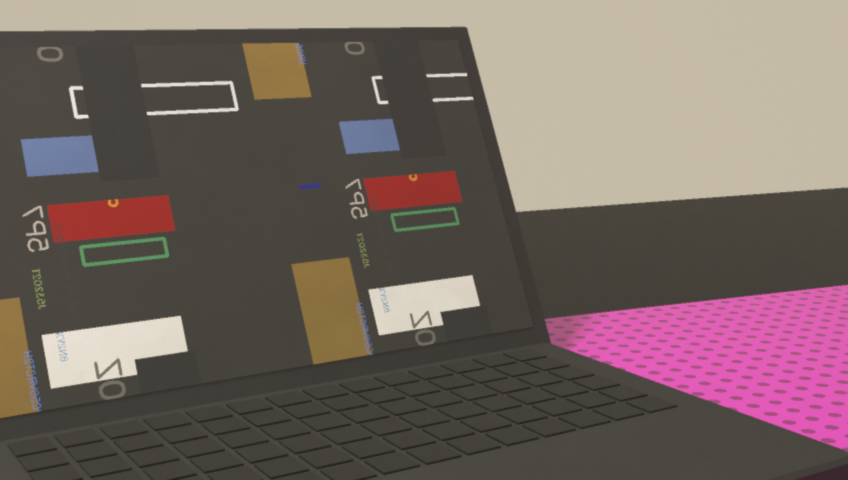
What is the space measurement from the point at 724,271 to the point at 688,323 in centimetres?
325.6

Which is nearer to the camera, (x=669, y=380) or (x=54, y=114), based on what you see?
(x=54, y=114)

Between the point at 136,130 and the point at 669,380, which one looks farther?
the point at 669,380

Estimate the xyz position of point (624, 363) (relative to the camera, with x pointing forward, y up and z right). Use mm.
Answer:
(632, -66, 108)

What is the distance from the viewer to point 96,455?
0.467 metres

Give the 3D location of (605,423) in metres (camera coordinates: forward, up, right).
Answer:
(0.501, -0.078, 0.077)

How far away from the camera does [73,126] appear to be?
1.778 feet

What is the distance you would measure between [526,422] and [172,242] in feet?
0.602

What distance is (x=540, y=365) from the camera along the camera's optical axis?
58.4 cm

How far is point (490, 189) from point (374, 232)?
0.078 metres

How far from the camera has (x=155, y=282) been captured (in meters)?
0.538

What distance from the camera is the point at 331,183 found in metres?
0.597

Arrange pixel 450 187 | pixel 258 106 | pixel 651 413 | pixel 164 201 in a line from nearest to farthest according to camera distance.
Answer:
1. pixel 651 413
2. pixel 164 201
3. pixel 258 106
4. pixel 450 187

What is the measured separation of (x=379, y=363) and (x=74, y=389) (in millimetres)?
148

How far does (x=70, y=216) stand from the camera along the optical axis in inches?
20.81

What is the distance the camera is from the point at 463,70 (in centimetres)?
65.9

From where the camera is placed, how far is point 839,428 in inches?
20.79
